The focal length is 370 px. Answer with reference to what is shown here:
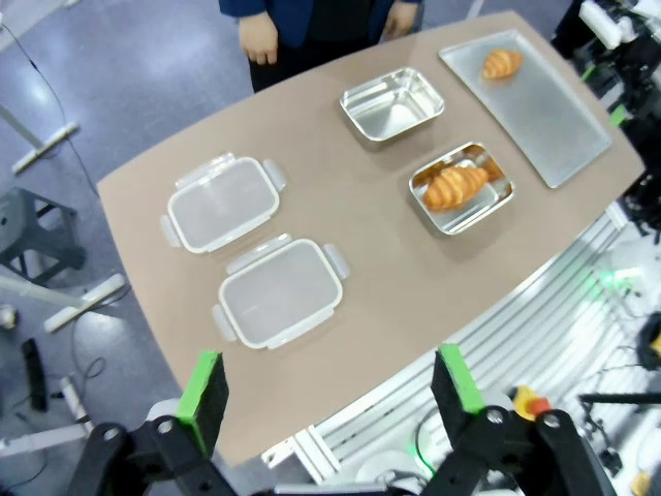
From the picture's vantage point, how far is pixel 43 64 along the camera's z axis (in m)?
1.837

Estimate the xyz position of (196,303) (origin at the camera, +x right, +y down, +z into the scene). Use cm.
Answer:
(-22.7, 8.5, 60.7)

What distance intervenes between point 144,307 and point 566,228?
2.741ft

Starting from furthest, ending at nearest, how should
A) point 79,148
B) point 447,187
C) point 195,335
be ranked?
point 79,148 > point 447,187 > point 195,335

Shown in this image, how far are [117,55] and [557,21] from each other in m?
3.169

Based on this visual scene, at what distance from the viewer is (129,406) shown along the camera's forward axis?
136.3 cm

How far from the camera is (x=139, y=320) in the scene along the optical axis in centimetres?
146.3

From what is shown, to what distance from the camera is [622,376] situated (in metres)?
0.726

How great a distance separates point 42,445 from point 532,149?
177.7 cm

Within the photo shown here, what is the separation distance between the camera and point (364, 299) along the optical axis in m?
0.621

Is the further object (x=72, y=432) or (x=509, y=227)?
(x=72, y=432)

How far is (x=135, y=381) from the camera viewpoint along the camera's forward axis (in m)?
1.394

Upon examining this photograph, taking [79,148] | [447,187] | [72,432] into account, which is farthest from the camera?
[79,148]

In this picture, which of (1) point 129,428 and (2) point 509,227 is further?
(1) point 129,428

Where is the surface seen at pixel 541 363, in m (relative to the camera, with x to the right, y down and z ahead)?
(0.481, 0.249, 0.734)

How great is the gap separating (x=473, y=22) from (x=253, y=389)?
1017 mm

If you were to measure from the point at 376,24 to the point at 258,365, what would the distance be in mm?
808

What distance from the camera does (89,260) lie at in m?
1.517

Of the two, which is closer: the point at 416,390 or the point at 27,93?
the point at 416,390

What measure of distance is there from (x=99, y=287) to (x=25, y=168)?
1.017m

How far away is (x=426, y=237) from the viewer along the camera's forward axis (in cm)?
65.3

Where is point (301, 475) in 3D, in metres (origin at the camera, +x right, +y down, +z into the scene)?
(-0.115, 0.874, 1.294)

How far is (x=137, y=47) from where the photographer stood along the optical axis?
187.0cm
